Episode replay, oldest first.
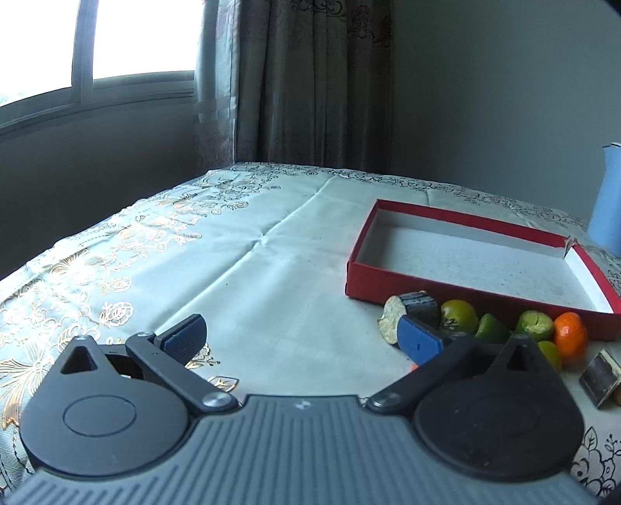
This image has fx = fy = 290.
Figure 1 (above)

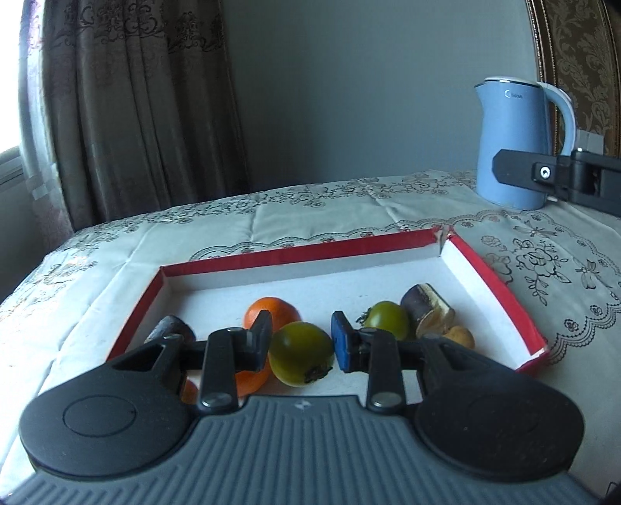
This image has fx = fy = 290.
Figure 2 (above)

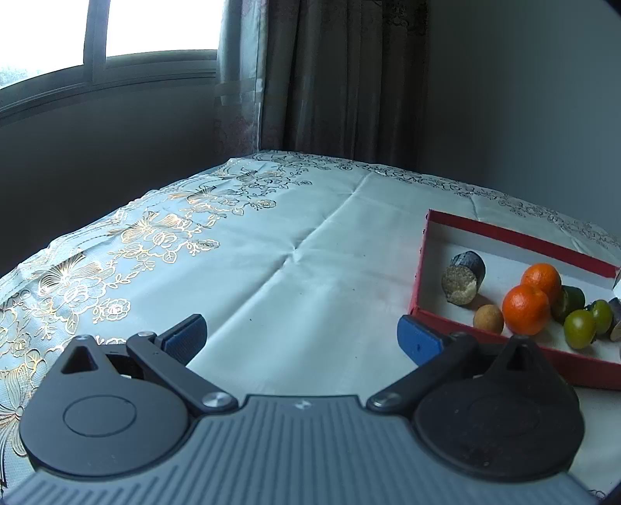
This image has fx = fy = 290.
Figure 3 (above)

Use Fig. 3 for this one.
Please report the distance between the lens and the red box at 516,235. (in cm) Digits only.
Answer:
27.1
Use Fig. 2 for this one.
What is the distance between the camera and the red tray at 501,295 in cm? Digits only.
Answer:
19.5
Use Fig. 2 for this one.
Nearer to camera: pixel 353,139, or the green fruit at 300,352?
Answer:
green fruit at 300,352
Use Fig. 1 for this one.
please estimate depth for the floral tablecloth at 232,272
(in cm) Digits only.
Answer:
27.4
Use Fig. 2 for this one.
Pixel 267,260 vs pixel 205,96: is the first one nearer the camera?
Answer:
yes
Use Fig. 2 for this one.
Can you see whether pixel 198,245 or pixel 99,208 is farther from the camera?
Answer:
pixel 99,208
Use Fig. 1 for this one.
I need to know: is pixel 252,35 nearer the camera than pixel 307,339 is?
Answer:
no
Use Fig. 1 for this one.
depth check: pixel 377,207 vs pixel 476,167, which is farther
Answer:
pixel 476,167
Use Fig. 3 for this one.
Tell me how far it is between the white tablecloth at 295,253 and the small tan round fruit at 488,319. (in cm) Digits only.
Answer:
18.1
